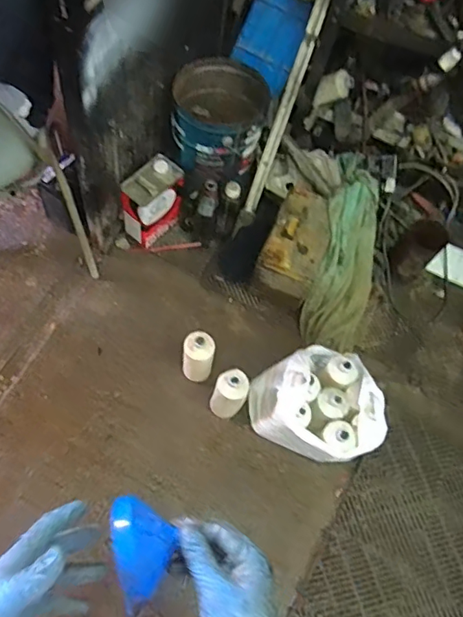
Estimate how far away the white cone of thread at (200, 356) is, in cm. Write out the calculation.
Edge pixels: (201, 331), (194, 382)
Actual span: about 14.6 cm
Span in the image = sqrt((201 - 194)^2 + (382 - 331)^2) = 51 px
Focal length: about 490 px
Depth = focal length * actual span / span in the image = 490 * 14.6 / 51 = 140.3 cm
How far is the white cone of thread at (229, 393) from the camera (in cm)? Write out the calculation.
Edge pixels: (238, 368), (221, 418)
Actual span: about 14.4 cm
Span in the image = sqrt((238 - 221)^2 + (418 - 368)^2) = 53 px
Depth = focal length * actual span / span in the image = 490 * 14.4 / 53 = 133.1 cm
